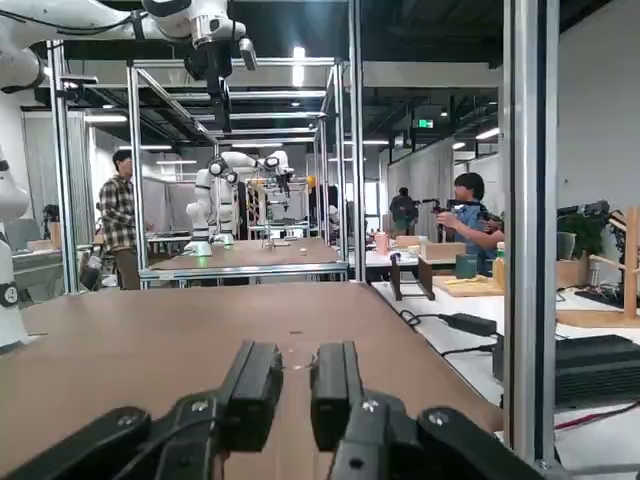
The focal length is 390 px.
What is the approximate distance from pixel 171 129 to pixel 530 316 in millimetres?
6582

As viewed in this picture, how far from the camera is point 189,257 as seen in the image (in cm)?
288.8

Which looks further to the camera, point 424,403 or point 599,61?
point 599,61

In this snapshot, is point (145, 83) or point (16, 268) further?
point (16, 268)

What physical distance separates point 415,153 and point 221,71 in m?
5.798

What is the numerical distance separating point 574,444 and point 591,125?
15.337ft

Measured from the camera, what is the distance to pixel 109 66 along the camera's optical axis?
496.6 cm

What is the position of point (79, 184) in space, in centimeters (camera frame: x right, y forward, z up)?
(-350.4, 551.7, 85.8)

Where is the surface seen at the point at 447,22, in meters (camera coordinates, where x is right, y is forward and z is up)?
(1.521, 4.692, 2.714)

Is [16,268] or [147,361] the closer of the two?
[147,361]

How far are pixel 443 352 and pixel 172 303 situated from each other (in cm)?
92.8

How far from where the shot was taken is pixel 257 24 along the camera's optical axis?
12.807 ft

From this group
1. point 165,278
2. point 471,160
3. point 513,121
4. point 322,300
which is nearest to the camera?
point 513,121

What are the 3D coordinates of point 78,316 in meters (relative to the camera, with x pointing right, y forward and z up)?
(-0.757, 1.188, -0.224)

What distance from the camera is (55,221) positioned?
4004mm

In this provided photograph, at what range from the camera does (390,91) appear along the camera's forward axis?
5993 mm

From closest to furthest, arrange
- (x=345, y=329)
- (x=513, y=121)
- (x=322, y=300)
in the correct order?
(x=513, y=121) < (x=345, y=329) < (x=322, y=300)

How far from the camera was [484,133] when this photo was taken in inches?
246.19

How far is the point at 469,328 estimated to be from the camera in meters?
0.931

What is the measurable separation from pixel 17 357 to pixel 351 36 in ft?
4.954

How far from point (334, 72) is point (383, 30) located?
114.80 inches

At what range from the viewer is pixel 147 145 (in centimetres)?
616.4

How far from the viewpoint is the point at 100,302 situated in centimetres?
138.3
